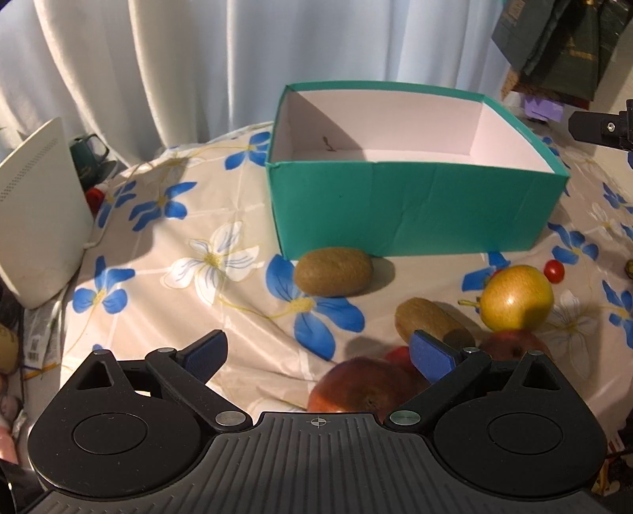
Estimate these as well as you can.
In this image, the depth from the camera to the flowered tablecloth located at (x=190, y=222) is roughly 32.5 cm.
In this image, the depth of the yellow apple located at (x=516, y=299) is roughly 18.3 cm.
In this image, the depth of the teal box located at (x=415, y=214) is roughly 23.4 cm.
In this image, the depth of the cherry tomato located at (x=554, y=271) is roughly 23.7 cm.
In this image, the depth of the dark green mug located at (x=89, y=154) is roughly 39.1 cm.
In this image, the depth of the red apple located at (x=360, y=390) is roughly 15.2 cm.
